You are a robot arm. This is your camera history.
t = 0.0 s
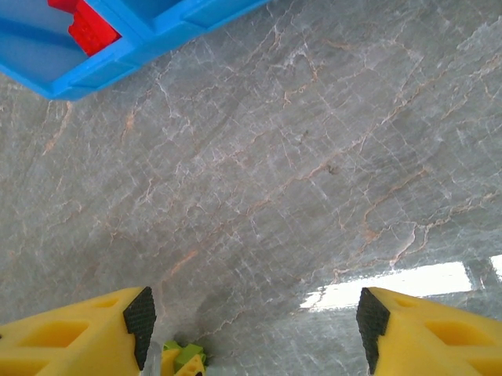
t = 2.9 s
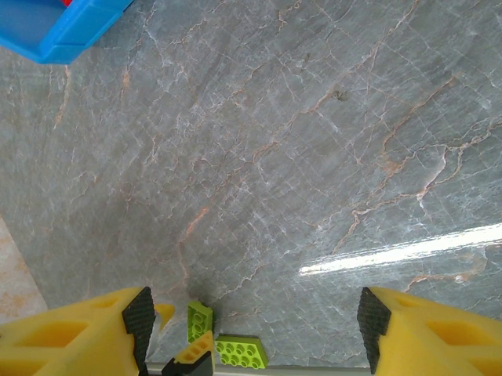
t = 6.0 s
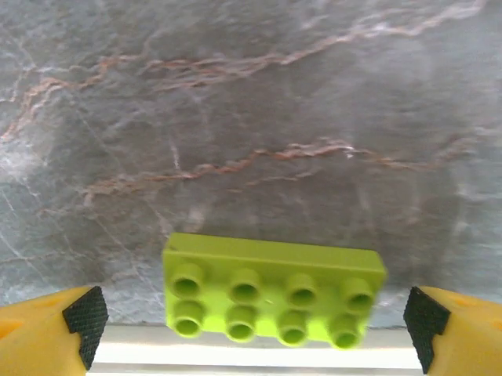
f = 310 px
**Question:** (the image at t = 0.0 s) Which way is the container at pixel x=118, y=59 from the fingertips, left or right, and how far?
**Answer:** Left: 4.9 in

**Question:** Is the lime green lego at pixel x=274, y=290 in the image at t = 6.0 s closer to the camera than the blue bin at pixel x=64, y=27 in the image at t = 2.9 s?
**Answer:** Yes

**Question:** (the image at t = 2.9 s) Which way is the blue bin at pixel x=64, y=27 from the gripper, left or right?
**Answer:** Left

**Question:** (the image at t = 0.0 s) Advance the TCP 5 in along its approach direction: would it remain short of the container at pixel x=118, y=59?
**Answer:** Yes

